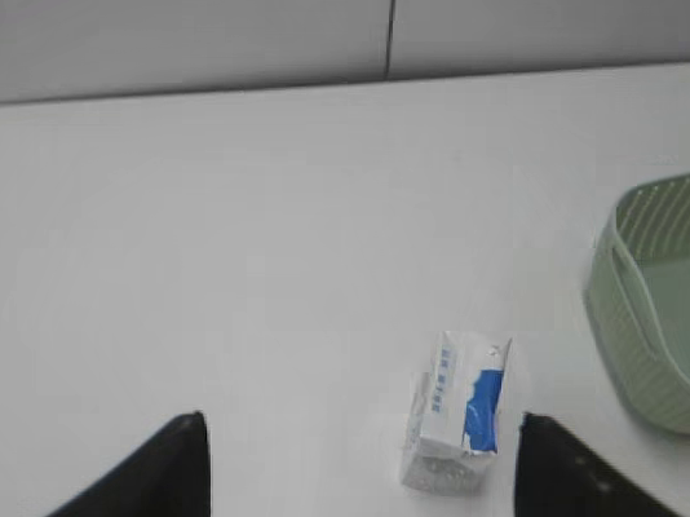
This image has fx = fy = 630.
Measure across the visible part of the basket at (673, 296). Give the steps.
True size ≈ 15.6 cm
Edge pixels: (673, 179), (673, 429)
Size in pixels = 429 - 179 = 250 px
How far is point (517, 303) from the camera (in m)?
0.47
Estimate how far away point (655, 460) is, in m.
0.41
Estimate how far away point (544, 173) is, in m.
0.53
